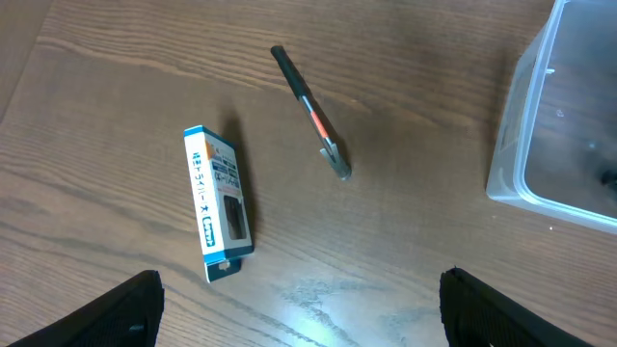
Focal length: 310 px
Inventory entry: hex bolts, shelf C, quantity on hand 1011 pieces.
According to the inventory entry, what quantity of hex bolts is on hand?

1011 pieces

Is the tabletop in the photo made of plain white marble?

No, it has a brown wood-grain surface.

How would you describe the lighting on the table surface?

The lighting is uneven, with a bright reflection near the bottom centre of the table and soft shadows beside the objects.

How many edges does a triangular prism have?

Nine edges

What is the current distance between the fingertips and the blue-white box at (217, 203) in metres? Return JSON.

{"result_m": 0.216}

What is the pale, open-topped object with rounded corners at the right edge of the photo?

A plastic bin

